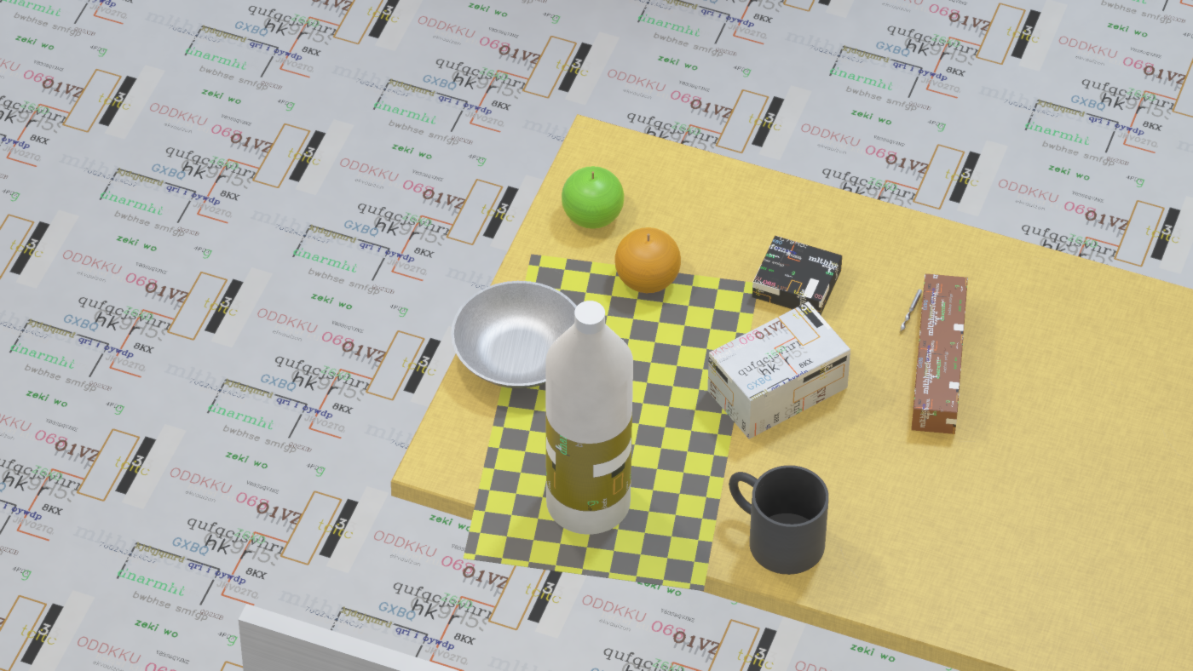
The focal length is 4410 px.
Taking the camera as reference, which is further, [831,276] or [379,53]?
[379,53]

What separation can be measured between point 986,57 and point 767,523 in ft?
5.880

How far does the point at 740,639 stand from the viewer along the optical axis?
217.47 inches

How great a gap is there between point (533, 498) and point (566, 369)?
255 mm

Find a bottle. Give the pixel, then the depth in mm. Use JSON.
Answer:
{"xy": [589, 424], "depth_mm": 4431}

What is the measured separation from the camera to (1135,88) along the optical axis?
6112 mm

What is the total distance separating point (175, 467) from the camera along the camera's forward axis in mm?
5688

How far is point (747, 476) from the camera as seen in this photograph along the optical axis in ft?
14.875

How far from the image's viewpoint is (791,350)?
15.245ft

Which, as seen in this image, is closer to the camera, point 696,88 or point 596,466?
point 596,466

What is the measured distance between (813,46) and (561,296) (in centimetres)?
151.0

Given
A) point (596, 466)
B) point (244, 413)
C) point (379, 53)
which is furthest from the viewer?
point (379, 53)

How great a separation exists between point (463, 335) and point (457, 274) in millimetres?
1181

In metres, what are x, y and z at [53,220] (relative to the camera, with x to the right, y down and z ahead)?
(-0.733, -0.156, 5.949)

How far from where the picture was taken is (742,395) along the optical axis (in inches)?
181.77

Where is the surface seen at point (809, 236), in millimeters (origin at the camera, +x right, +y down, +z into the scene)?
(233, -109, 4834)

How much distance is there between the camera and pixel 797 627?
5.535 m

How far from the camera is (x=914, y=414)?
4.643 metres
